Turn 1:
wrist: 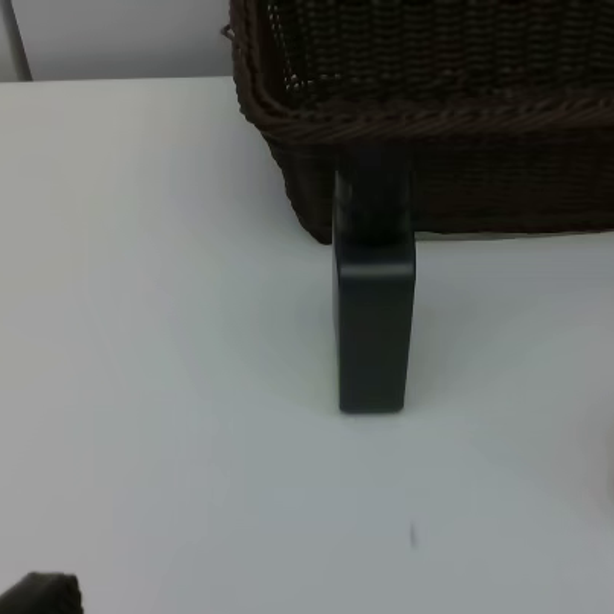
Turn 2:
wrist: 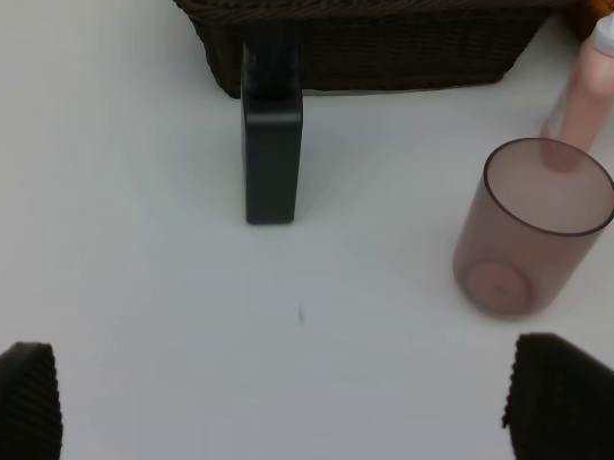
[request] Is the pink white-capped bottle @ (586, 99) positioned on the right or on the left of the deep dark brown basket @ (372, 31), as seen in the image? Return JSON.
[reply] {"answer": "right"}
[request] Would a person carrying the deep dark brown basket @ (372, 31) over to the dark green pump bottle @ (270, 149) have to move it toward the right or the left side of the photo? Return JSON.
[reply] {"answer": "left"}
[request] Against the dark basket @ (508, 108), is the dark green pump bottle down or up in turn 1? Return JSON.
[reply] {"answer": "down"}
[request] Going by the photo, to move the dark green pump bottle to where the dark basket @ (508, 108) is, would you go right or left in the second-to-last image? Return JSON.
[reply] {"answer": "right"}
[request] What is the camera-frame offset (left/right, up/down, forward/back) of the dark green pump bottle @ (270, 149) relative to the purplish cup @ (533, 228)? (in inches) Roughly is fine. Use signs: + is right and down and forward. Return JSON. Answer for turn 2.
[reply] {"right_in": -5, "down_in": -2, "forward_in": 2}
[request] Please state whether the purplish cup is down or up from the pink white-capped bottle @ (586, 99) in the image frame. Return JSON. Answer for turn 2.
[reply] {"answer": "down"}
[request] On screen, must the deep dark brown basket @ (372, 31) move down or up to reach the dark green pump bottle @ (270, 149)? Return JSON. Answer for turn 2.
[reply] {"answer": "down"}
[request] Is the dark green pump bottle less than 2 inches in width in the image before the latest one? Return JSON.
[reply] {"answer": true}
